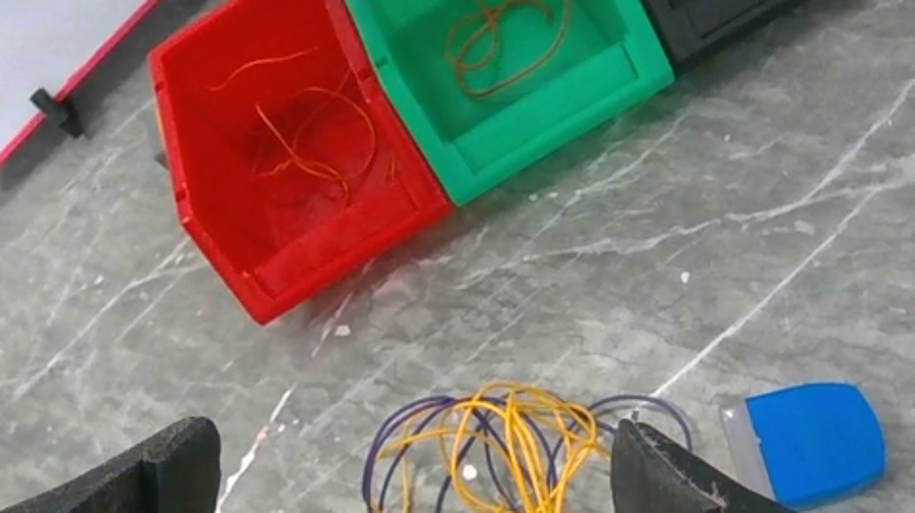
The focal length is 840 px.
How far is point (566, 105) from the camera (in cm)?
39.5
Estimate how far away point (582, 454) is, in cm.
35.4
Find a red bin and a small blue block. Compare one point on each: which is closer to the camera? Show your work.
Red bin: pixel (307, 188), depth ≈ 50.0 cm
Small blue block: pixel (813, 423), depth ≈ 30.9 cm
Comparison: 30.9 < 50.0
Closer to the camera: small blue block
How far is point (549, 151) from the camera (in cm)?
40.5
